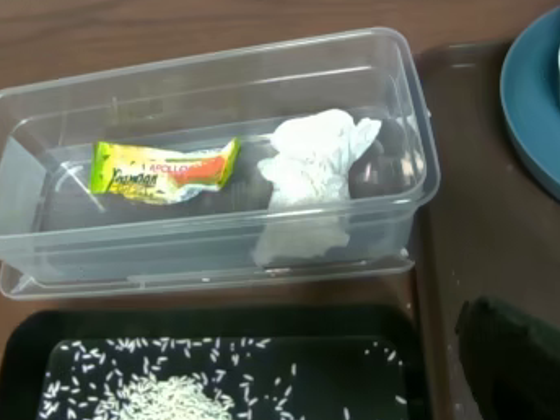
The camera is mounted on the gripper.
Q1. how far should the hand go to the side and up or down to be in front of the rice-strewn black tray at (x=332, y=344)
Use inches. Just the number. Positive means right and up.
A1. (3.0, -7.8)

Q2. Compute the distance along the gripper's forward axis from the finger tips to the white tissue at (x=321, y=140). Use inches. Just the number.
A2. 11.2

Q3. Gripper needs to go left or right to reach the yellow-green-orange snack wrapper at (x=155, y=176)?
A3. left

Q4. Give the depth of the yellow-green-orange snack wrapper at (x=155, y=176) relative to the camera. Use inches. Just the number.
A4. 16.8

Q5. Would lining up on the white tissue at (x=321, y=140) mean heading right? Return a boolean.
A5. True

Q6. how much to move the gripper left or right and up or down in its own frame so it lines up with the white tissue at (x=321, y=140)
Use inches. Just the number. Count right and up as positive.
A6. (3.0, -4.0)

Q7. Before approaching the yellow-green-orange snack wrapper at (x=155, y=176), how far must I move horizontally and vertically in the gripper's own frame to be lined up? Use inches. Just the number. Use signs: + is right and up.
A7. (-2.0, -5.6)

